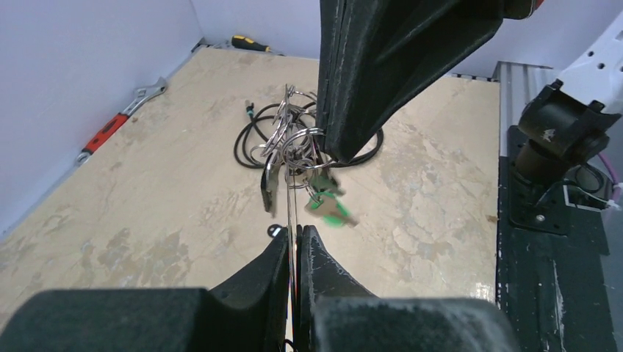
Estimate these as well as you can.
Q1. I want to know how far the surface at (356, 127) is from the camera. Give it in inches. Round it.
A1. 4 in or so.

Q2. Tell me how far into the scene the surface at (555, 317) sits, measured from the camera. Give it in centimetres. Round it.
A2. The surface at (555, 317) sits about 35 cm away.

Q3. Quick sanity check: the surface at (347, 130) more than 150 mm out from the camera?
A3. No.

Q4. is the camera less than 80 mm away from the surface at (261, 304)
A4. Yes.

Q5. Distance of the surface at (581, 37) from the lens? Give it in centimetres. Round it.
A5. Its depth is about 57 cm.

